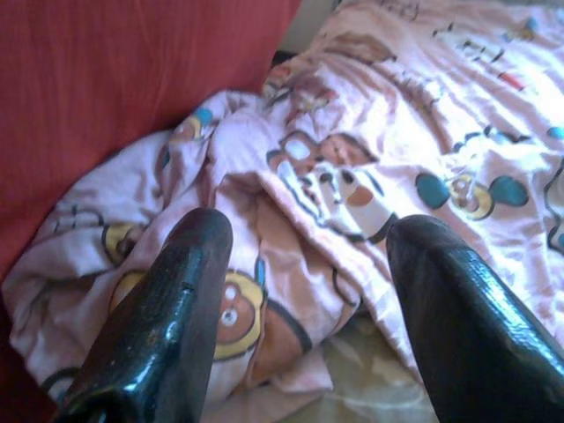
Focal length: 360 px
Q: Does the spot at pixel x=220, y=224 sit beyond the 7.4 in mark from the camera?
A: Nope
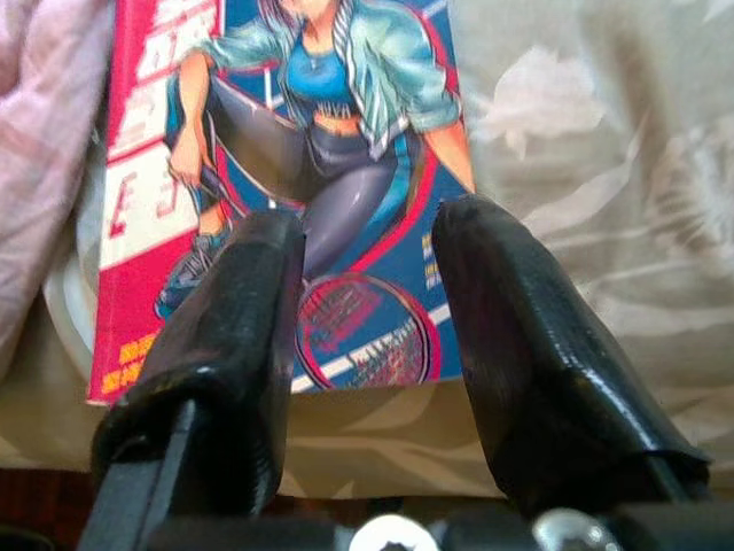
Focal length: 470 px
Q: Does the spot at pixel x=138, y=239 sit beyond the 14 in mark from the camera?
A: Nope
